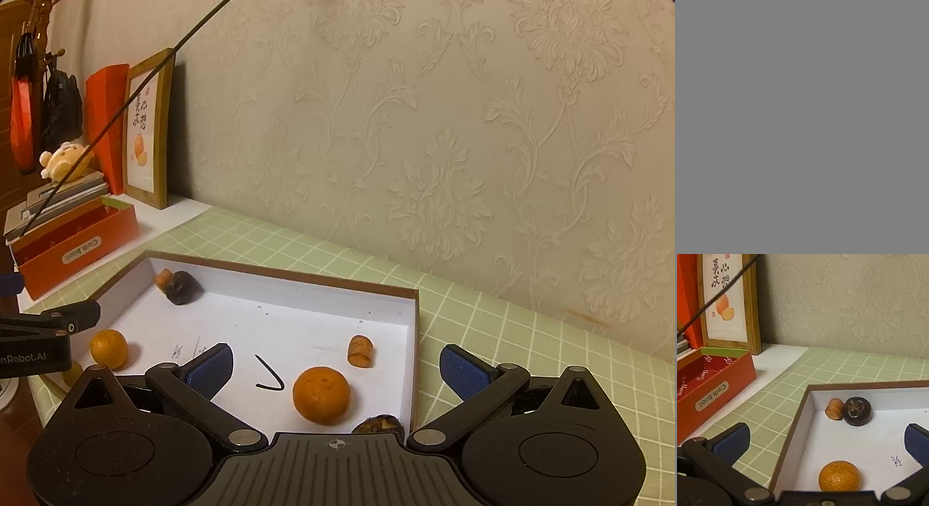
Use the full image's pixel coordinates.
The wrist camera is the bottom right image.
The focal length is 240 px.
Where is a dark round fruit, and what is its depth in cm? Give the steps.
Pixel: (858, 410)
Opposite edges: (857, 396), (857, 426)
Apparent size = 426 - 396 = 30 px
Actual size: about 3.9 cm
Depth = focal length * actual size / apparent size = 240 * 3.9 / 30 = 31.2 cm
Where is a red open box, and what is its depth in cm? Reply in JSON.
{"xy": [689, 397], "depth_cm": 31.4}
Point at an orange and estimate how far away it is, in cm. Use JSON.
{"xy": [840, 476], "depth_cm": 20.3}
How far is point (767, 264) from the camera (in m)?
0.555
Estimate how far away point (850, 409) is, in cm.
30.5
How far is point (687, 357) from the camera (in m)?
0.473
